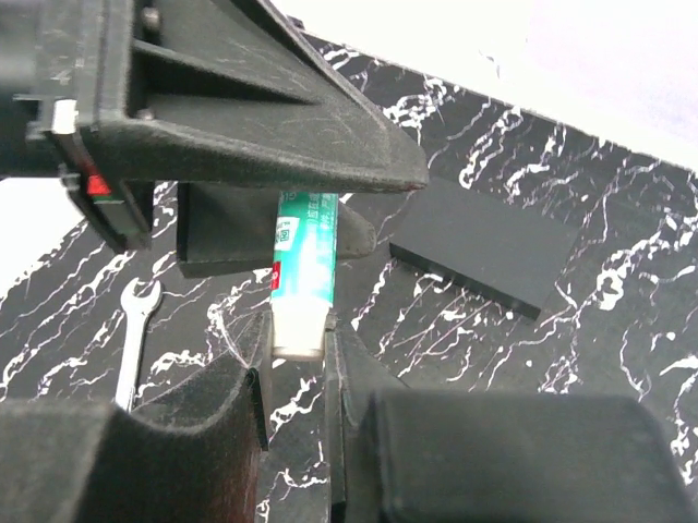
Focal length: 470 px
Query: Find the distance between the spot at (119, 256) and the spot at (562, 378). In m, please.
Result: Approximately 0.496 m
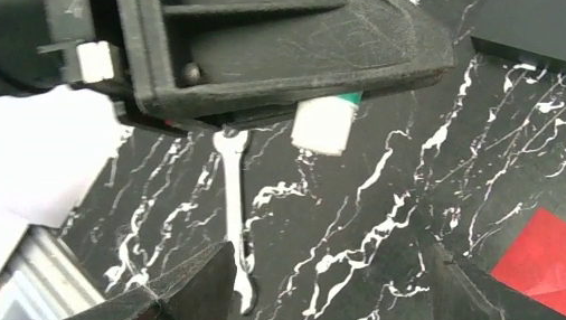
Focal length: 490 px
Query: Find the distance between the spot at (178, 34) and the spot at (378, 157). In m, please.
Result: Approximately 0.362 m
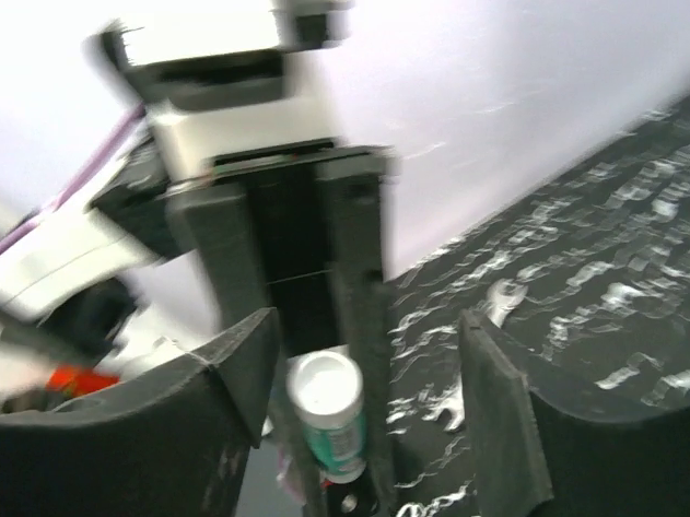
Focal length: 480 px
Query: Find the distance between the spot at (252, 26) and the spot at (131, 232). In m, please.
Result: Approximately 0.203 m
